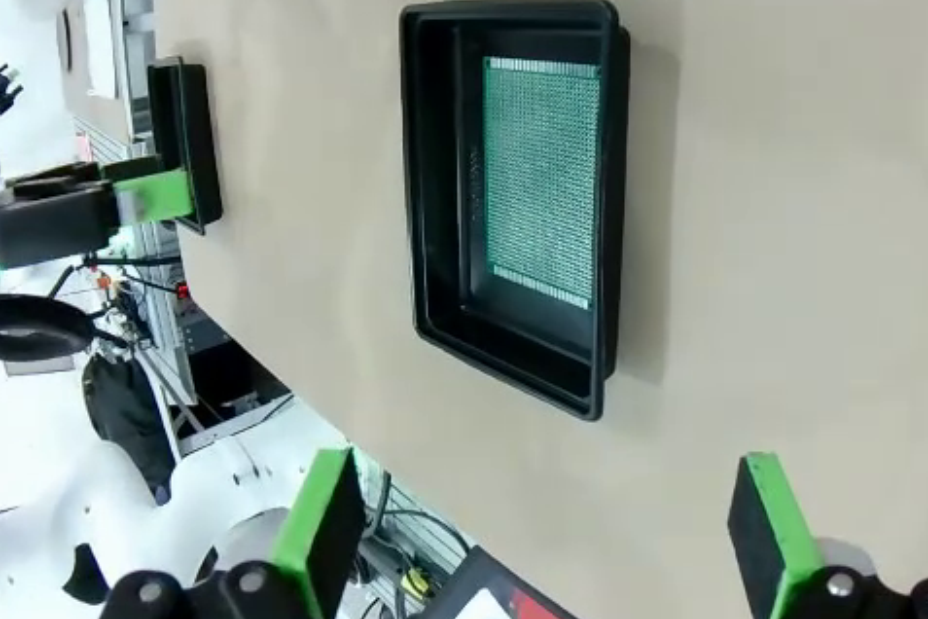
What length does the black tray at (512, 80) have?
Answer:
18.8 centimetres
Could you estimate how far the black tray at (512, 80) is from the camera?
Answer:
33.9 centimetres
